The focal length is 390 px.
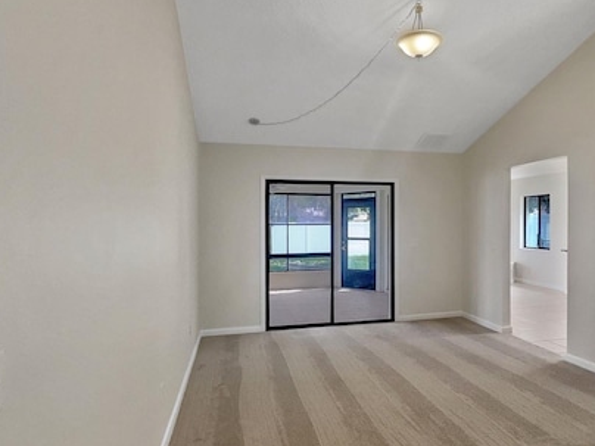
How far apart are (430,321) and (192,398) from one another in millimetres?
3702

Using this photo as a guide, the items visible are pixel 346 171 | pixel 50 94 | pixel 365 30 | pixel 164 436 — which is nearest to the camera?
pixel 50 94

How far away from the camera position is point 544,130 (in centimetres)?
418

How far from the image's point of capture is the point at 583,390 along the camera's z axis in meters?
2.97

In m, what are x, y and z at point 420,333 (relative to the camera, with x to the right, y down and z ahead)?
(1.66, 1.48, 4.96)

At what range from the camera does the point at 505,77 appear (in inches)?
165

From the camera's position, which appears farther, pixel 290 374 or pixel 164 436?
pixel 290 374

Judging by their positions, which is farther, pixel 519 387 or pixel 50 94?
pixel 519 387

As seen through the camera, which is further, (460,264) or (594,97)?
(460,264)

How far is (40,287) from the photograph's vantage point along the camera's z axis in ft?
3.20

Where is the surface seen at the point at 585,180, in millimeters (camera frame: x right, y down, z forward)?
(2822, -410, 3583)

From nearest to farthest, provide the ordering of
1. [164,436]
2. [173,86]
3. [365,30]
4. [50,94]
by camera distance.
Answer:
[50,94] < [164,436] < [173,86] < [365,30]

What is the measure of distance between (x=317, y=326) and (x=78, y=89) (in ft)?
15.8

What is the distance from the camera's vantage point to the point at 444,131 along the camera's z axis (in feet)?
17.3

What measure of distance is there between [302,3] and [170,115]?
1450mm

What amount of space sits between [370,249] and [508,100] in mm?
4444

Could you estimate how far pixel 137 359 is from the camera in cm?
186

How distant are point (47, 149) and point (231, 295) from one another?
4447mm

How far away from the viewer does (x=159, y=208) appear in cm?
243

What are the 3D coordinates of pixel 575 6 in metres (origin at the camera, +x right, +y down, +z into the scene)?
(2.41, -1.86, 3.29)

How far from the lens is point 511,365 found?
363cm

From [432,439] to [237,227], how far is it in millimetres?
3670

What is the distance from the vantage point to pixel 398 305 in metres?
5.67
